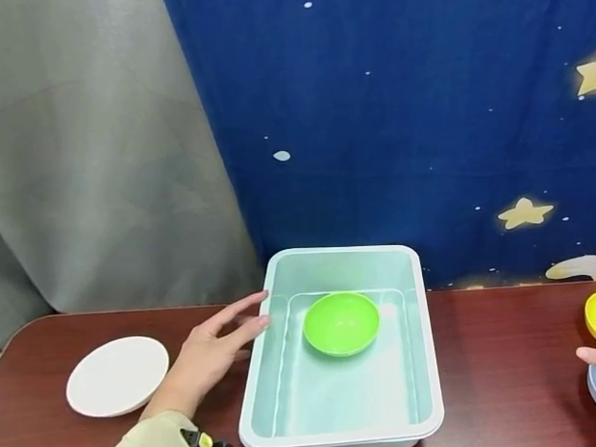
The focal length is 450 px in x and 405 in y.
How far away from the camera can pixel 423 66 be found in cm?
43.4

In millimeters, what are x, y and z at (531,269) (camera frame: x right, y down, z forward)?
(388, 89, 703)

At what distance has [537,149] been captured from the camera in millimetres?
503

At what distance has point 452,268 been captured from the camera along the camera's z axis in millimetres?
703

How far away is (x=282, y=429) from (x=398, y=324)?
0.222 m

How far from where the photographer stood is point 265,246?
0.679 m

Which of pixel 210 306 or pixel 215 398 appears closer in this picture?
pixel 215 398

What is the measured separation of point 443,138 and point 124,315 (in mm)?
593

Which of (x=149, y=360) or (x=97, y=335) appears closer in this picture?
(x=149, y=360)

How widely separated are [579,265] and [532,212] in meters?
0.213

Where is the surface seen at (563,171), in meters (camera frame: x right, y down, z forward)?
(0.343, -0.074, 0.530)

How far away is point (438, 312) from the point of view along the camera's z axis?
2.450ft

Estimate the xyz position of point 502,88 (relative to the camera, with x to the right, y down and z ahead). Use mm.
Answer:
(216, -161, 443)

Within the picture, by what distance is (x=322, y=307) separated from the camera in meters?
0.696

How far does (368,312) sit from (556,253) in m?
0.324

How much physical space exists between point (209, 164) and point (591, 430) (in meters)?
0.631

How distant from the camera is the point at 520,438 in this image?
0.568 metres

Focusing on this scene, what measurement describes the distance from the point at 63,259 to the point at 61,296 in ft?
0.365

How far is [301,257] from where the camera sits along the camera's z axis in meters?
0.688

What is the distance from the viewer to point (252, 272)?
0.727 meters
